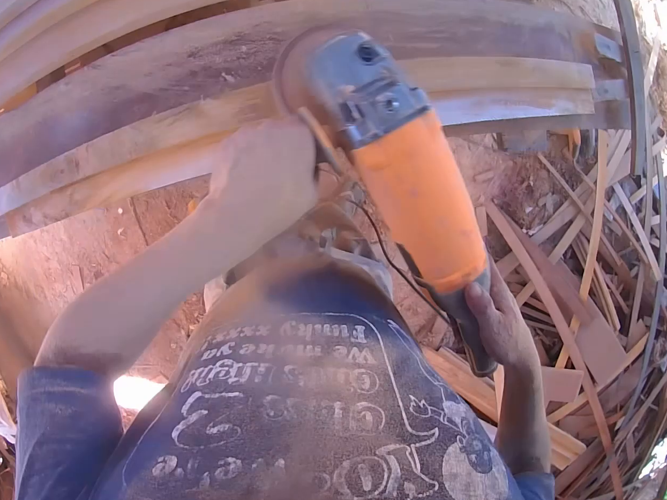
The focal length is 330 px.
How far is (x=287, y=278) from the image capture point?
35.9 cm

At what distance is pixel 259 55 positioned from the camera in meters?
0.370

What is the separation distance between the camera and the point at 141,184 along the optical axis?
0.354 m

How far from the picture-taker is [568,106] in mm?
411

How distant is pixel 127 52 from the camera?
0.328 m

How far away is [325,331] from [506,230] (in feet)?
4.666

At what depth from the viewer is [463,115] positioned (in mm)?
394

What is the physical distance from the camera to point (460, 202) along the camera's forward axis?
0.281m

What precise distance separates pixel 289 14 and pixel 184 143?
22.5 cm

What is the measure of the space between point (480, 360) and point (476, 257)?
0.155 metres

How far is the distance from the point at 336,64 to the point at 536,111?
1.177ft

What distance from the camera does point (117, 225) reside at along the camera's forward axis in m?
1.178

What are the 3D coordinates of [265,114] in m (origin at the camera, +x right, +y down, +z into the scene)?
(-0.075, -0.156, 0.350)

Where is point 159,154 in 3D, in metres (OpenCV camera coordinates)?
(-0.208, -0.116, 0.345)

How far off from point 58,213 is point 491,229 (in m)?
1.600

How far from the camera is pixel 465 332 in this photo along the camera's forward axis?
336mm

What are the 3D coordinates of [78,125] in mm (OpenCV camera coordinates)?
(-360, -180, 343)
